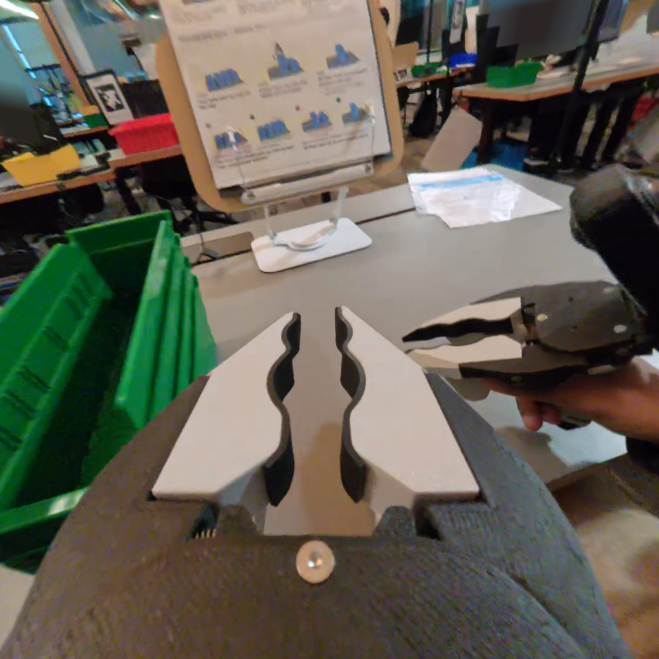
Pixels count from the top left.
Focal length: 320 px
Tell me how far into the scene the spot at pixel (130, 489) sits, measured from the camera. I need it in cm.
6.1 centimeters
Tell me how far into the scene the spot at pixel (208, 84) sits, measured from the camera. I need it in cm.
46.0 centimeters
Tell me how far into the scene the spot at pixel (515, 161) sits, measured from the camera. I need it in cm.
252.8 centimeters
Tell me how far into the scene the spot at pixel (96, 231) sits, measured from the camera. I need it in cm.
33.4 centimeters
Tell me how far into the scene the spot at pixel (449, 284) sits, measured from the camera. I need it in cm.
49.6 centimeters
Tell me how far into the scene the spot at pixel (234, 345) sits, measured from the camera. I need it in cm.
44.2 centimeters
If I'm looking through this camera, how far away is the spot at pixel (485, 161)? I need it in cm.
246.8 centimeters
